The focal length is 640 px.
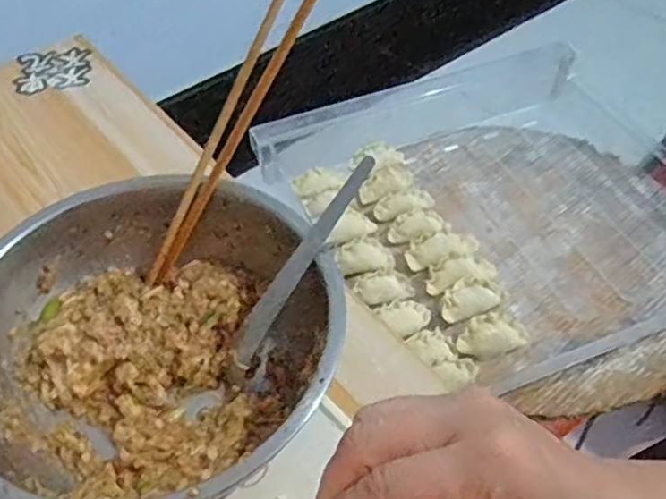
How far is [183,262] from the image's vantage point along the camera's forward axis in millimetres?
461

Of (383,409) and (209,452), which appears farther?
(209,452)

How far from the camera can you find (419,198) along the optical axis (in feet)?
2.17

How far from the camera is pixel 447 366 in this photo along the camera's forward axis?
0.52 metres

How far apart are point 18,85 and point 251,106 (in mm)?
366

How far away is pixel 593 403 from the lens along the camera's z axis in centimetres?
51.5

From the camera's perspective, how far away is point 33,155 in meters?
0.58

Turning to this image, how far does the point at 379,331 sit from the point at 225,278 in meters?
0.12

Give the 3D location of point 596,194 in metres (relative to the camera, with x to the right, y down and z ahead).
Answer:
(0.272, -0.055, 0.678)

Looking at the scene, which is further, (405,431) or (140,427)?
(140,427)

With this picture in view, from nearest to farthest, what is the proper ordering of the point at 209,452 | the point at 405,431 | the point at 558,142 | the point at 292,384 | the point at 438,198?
1. the point at 405,431
2. the point at 209,452
3. the point at 292,384
4. the point at 438,198
5. the point at 558,142

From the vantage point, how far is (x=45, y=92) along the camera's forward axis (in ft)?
2.13

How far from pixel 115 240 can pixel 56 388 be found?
110 millimetres

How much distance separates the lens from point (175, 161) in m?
0.57

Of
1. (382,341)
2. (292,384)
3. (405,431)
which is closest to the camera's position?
(405,431)

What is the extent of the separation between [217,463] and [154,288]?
0.14m

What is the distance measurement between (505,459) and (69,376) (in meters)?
0.29

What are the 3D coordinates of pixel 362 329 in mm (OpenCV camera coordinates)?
(20, 57, 449)

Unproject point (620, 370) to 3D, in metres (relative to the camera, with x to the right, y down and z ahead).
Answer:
(0.240, 0.102, 0.535)

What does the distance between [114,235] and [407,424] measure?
0.967ft

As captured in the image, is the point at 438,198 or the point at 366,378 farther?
the point at 438,198

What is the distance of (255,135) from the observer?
66.7cm

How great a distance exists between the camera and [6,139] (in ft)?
1.96
